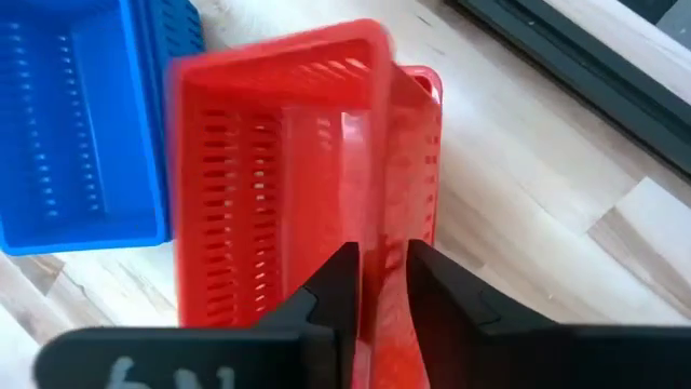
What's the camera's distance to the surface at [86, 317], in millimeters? 300
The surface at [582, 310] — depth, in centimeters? 19.7
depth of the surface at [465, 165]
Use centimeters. 21.0
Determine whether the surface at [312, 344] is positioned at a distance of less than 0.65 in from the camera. No
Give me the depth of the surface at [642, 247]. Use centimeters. 18.7
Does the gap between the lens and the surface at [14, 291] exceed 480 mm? No
